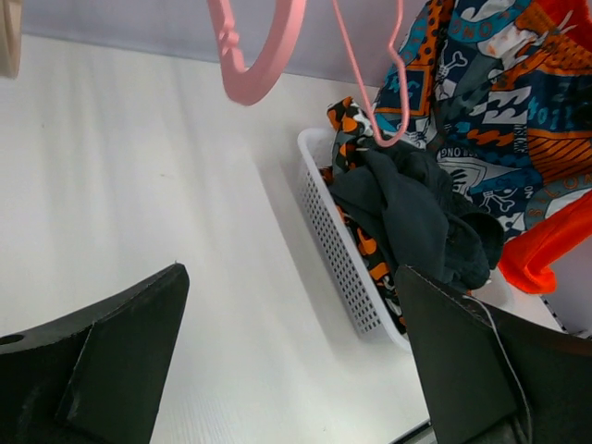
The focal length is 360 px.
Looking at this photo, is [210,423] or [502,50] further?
[502,50]

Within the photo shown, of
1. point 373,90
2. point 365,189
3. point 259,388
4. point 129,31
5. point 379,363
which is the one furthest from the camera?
point 373,90

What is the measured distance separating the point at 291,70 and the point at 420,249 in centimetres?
59.7

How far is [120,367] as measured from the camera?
0.091 metres

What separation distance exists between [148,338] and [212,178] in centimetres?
45.9

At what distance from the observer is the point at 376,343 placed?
0.512 metres

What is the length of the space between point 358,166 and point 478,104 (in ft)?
0.944

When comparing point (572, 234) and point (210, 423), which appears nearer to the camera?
point (210, 423)

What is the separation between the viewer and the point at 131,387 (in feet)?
0.321

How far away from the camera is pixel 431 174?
1.582ft

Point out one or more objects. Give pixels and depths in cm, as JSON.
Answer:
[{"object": "basket", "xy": [338, 217], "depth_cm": 44.8}, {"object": "dark shorts", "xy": [416, 209], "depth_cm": 40.1}]

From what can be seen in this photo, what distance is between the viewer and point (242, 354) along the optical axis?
0.425m

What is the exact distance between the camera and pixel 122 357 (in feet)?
0.303

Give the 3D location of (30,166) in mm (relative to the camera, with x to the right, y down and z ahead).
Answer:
(-325, -72, 435)

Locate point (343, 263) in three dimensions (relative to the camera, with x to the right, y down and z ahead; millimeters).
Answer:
(58, 48, 454)

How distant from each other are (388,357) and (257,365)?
19.6cm

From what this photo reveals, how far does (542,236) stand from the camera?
64.4cm

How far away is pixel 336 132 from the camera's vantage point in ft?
1.803
